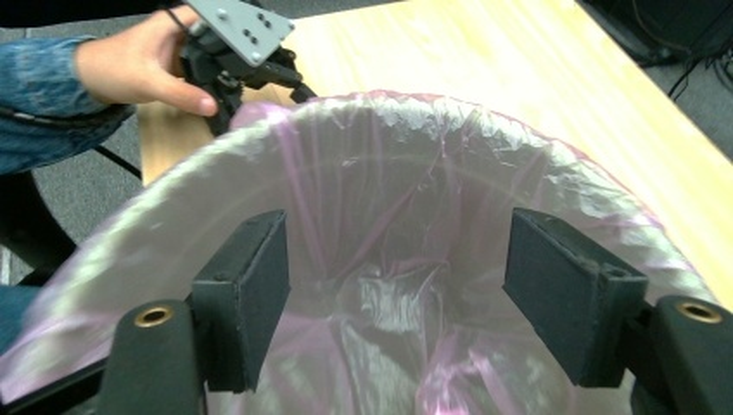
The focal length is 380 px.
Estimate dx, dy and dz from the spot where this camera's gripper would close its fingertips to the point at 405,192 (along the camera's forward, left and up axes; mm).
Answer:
(71, -11, 16)

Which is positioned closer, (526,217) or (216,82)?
(526,217)

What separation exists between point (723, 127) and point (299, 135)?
1.742 m

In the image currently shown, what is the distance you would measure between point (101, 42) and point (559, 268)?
1.213ft

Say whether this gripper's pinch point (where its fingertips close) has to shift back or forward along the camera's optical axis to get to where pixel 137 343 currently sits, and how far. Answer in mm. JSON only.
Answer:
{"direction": "back", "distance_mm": 55}

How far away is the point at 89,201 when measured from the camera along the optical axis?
1068 millimetres

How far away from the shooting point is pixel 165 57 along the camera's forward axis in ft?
0.995

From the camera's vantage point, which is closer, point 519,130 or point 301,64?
point 519,130

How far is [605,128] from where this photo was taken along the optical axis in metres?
0.420

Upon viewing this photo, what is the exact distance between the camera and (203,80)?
1.012ft

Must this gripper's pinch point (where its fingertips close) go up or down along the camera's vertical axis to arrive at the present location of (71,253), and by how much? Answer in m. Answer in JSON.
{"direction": "down", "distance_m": 0.046}

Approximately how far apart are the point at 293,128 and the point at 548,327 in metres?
0.111

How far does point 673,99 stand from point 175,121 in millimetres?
1666

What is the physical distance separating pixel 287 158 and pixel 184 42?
0.228 m

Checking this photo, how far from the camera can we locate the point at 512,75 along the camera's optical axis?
17.84 inches

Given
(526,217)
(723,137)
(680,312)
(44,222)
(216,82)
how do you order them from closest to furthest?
(680,312)
(526,217)
(216,82)
(44,222)
(723,137)

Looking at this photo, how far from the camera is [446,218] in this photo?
0.190m

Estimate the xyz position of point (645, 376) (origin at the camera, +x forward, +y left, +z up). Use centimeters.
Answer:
(6.5, -4.9, -2.9)

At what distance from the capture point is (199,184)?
5.25 inches

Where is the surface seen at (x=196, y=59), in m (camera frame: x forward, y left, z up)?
(0.302, 0.136, 0.121)

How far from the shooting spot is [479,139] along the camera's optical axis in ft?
0.521

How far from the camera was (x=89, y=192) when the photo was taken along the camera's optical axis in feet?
3.547

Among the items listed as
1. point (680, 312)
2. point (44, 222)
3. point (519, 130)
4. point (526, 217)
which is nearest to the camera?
point (680, 312)

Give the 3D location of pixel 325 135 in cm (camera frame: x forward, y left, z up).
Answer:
(15.7, 1.6, 3.0)

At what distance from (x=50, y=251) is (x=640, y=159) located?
664mm

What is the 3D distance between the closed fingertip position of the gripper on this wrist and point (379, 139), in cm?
6.5

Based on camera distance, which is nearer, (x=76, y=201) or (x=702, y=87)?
(x=76, y=201)
